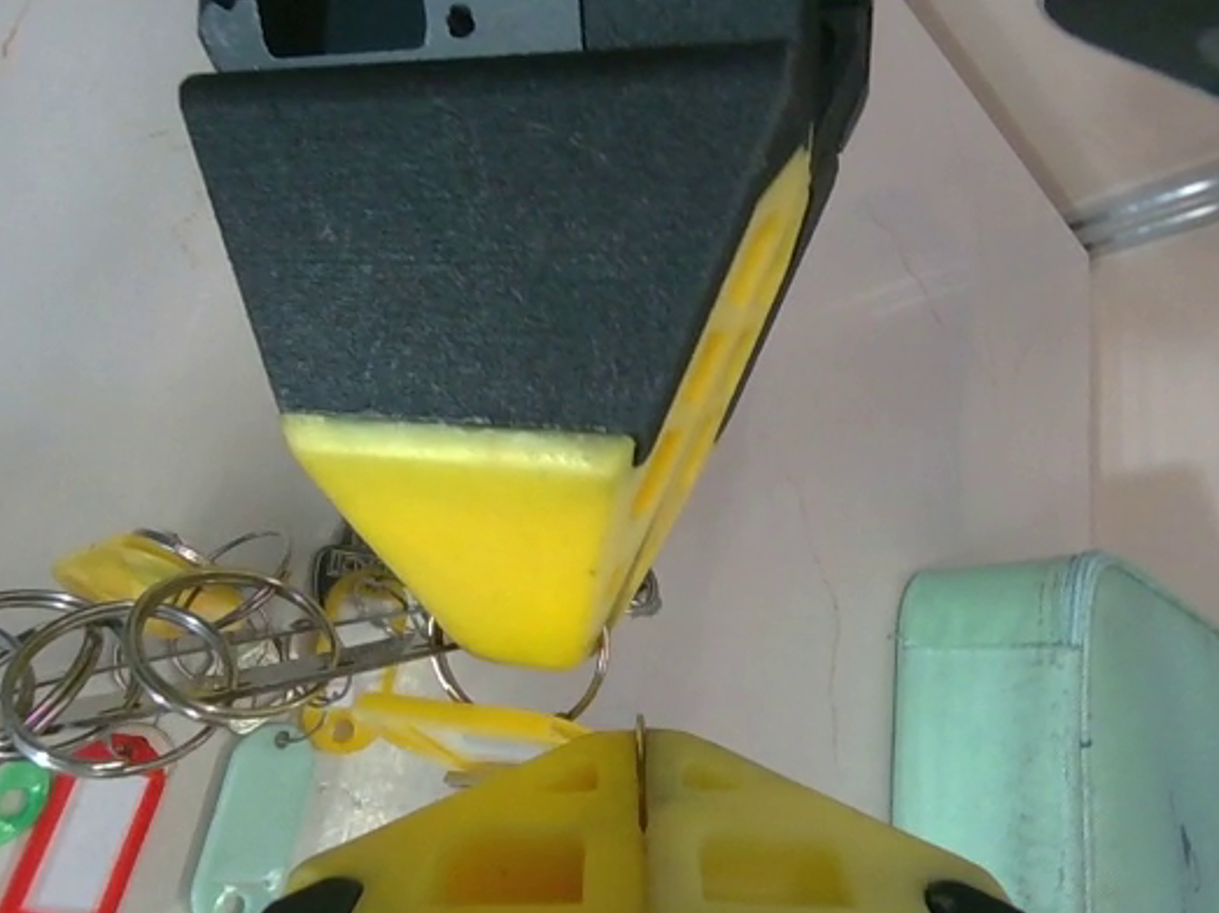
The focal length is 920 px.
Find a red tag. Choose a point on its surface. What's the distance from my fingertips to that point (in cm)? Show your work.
Where the fingertips would meet: pixel (642, 779), depth ~ 9.4 cm
Red tag: pixel (57, 911), depth ~ 19.0 cm
Forward = object depth - fingertip depth = 19.0 - 9.4 = 9.6 cm
Right of the fingertips ~ -12.1 cm
Down from the fingertips ~ 6.3 cm
Total distance = sqrt(forward**2 + right**2 + down**2) = sqrt(9.6**2 + (-12.1)**2 + 6.3**2) = 16.7 cm
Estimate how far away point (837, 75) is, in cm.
9.5
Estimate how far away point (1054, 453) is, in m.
0.622
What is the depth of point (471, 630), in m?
0.100
